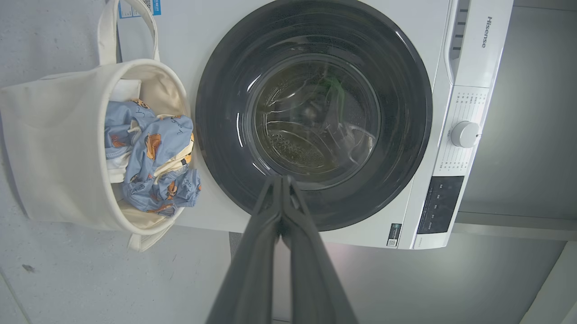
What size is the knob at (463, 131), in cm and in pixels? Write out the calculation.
True size ≈ 5.8 cm
Endpoints: (460, 146), (467, 120)
Size in pixels = √((467 − 460)² + (146 − 120)²) = 27 px
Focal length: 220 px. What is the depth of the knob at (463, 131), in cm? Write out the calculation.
Distance = focal length × true size / size in pixels = 220 × 5.8 / 27 = 47.3 cm
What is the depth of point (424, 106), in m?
0.436
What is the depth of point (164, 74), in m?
0.424
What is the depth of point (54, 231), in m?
0.428
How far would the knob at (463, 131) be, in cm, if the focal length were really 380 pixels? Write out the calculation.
Distance = focal length × true size / size in pixels = 380 × 5.8 / 27 = 81.6 cm
